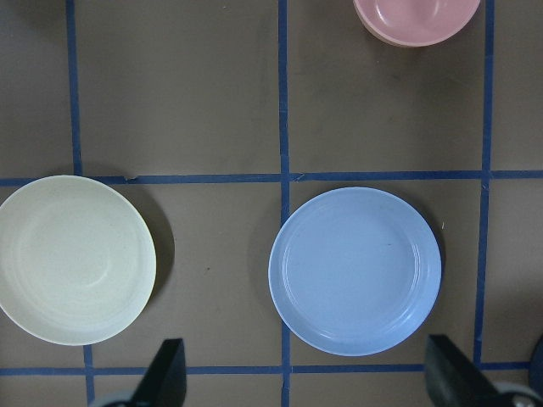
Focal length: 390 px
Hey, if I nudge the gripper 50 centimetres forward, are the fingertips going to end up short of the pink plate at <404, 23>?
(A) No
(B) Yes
A
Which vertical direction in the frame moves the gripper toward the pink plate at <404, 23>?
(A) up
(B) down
A
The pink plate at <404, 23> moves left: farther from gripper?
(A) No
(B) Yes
A
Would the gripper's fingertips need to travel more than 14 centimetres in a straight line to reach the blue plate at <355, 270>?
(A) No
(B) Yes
B
